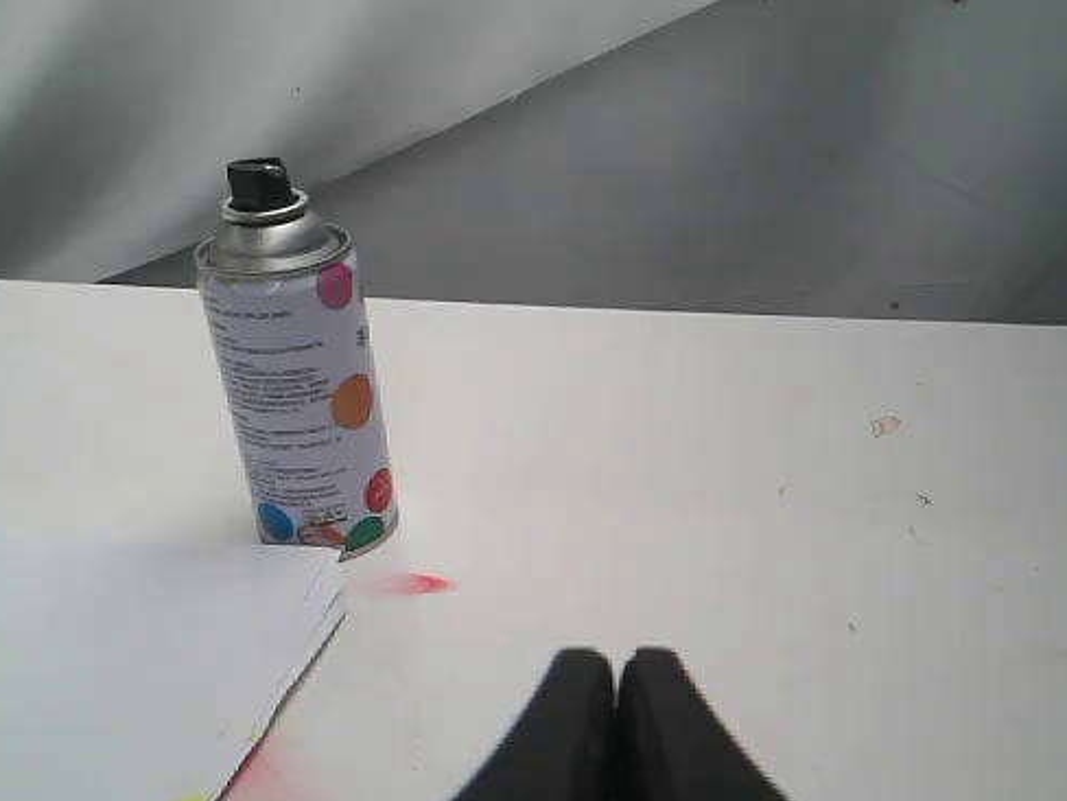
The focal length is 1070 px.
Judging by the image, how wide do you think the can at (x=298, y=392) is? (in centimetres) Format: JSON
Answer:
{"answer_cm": 5.8}
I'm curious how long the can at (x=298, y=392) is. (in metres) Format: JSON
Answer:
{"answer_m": 0.161}
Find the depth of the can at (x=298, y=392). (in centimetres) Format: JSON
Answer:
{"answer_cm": 42.2}
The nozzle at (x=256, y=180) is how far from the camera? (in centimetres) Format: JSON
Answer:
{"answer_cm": 39.5}
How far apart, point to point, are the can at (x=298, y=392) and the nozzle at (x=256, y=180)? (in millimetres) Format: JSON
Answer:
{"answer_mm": 80}
